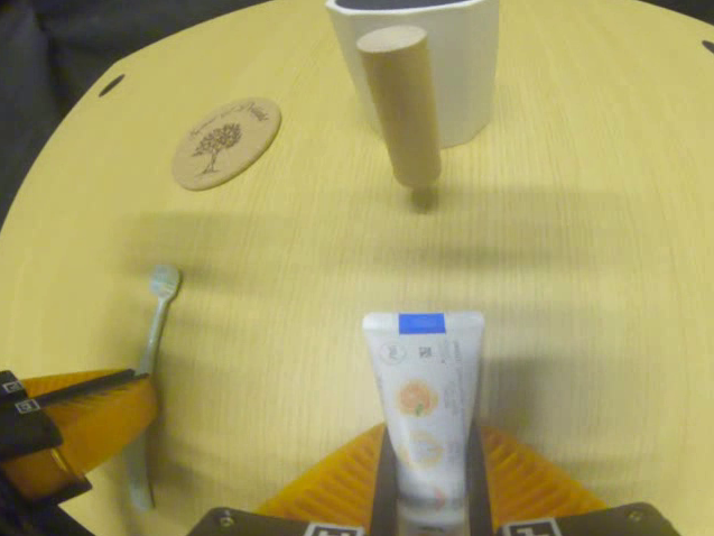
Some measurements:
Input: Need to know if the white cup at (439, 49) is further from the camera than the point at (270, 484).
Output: no
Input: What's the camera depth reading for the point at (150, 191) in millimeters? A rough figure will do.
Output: approximately 244 mm
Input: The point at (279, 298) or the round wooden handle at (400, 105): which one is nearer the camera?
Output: the round wooden handle at (400, 105)
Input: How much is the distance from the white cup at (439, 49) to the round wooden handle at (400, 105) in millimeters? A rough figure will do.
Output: approximately 45 mm
